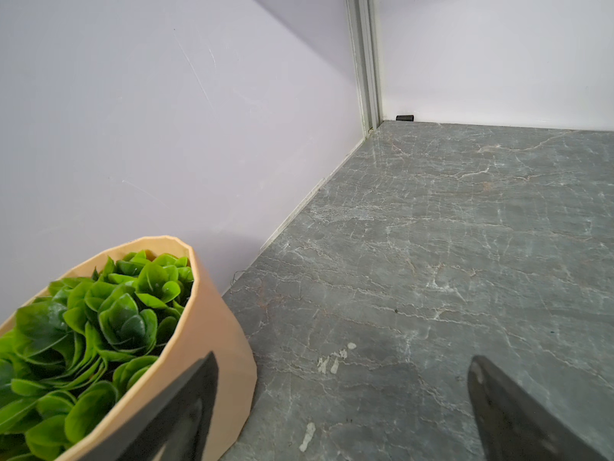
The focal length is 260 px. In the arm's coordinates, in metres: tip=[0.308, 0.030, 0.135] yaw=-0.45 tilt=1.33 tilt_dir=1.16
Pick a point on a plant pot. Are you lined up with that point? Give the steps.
Plant pot: pixel (218, 339)
Going straight down, the gripper lands at: (369, 457)
Gap right in the image ≈ -0.083 m
Gap up in the image ≈ 0.045 m
Image right, in the arm's axes = (cos(yaw), sin(yaw)) = (cos(-0.45), sin(-0.45)) = (0.900, -0.435)
Image up, in the arm's axes = (-sin(yaw), cos(yaw)) = (0.435, 0.900)
Move = gap right × image right + gap up × image up = -0.083 × (0.900, -0.435) + 0.045 × (0.435, 0.900) = (-0.055, 0.077) m
Goal = tip + move = (0.308, 0.030) + (-0.055, 0.077) = (0.253, 0.107) m
Length of the move = √((-0.055)² + 0.077²) = 0.095 m
Lined up (within 0.02 m)? 0.095 ≥ 0.02, so no
